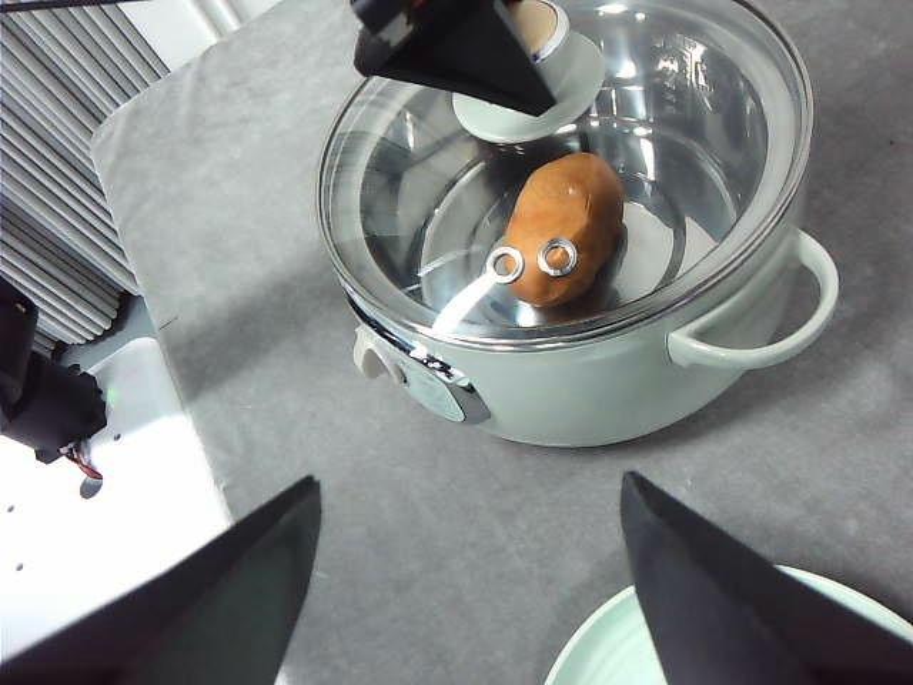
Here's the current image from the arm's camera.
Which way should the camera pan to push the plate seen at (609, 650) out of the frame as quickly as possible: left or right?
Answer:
left
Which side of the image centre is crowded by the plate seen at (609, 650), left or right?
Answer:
right
